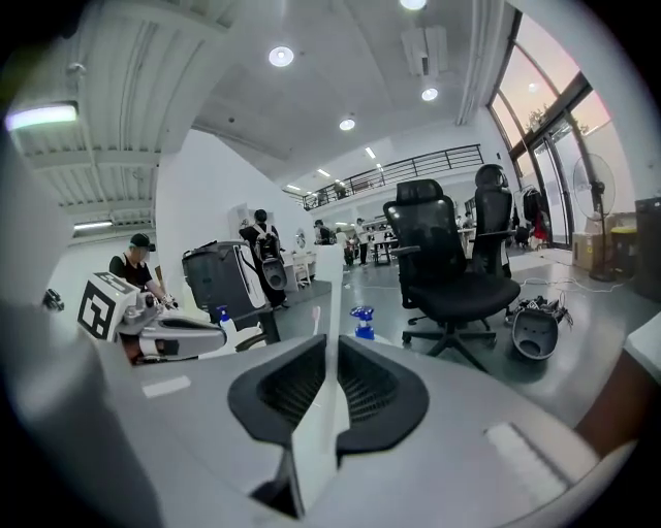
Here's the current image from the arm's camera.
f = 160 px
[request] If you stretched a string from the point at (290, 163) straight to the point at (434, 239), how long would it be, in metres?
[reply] ~7.00 m
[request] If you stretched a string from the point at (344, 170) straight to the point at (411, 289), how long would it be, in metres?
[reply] ~6.40 m
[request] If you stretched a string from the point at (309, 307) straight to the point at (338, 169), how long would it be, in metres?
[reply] ~5.78 m
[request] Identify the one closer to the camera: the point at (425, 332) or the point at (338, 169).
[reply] the point at (425, 332)
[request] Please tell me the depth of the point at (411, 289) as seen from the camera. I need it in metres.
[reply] ~0.71 m
